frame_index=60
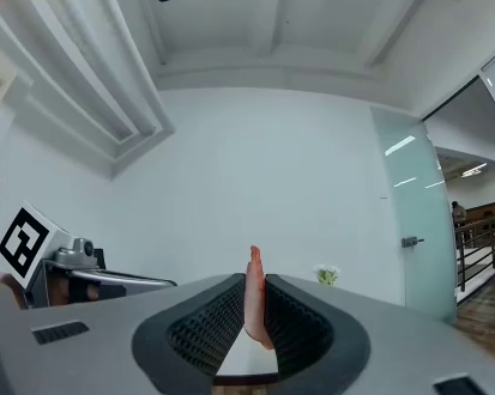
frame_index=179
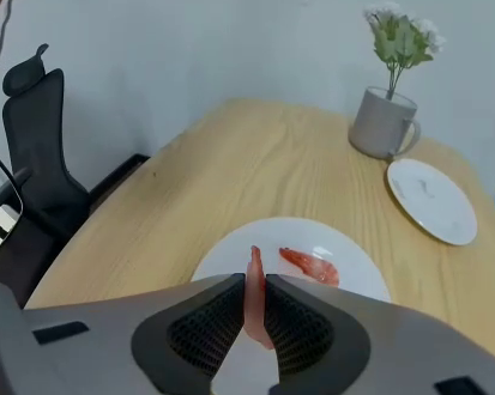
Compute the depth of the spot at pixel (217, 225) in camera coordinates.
~0.18 meters

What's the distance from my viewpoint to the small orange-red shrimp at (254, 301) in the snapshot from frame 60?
~0.10 meters

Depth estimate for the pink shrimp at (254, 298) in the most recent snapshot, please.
~0.10 meters

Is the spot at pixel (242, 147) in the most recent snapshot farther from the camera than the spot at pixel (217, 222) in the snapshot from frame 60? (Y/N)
N

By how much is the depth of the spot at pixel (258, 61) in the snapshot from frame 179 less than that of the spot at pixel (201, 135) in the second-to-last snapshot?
0.89 meters

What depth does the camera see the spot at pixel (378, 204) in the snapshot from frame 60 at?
~1.32 meters

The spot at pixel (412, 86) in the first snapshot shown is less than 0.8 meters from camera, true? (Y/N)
N

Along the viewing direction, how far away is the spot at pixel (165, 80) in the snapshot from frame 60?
~1.75 meters

